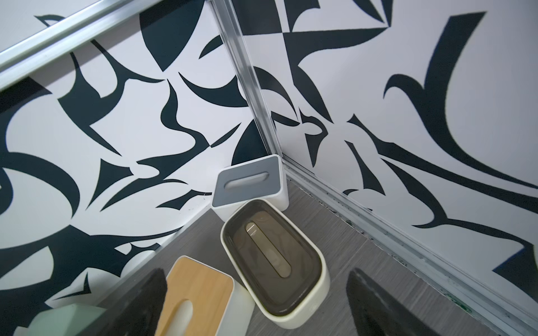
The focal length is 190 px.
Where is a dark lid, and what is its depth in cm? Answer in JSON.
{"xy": [277, 260], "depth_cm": 29.7}
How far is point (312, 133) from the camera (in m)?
0.42
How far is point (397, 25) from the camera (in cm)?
20.1
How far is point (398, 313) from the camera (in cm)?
6.4
